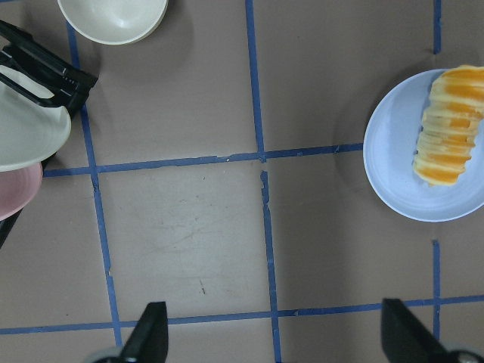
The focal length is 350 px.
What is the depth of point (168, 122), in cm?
48.7
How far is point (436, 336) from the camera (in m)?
0.53
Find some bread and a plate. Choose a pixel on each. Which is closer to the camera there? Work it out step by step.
Bread: pixel (454, 113), depth ≈ 42.2 cm
Plate: pixel (394, 128), depth ≈ 47.6 cm
Compare the depths: 42.2 < 47.6
Closer: bread
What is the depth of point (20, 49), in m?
0.45
